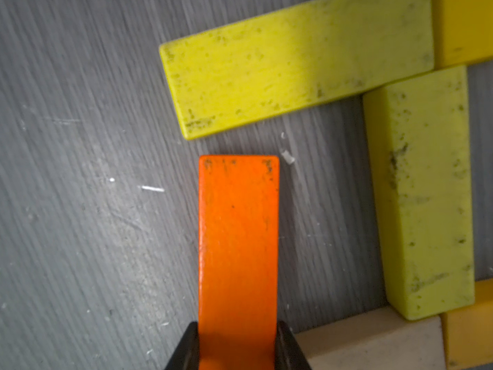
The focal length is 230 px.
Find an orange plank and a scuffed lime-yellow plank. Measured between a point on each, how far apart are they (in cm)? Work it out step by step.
Orange plank: pixel (223, 265), depth ≈ 7.9 cm
Scuffed lime-yellow plank: pixel (312, 53), depth ≈ 7.6 cm
Difference in the image plane ≈ 7.2 cm
Depth difference = 7.9 - 7.6 = 0.3 cm
Distance = √(difference in the image plane² + depth difference²) = √(7.2² + 0.3²) = 7.2 cm
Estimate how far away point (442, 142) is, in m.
0.083
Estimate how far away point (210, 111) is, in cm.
7.8
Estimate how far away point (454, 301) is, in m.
0.095
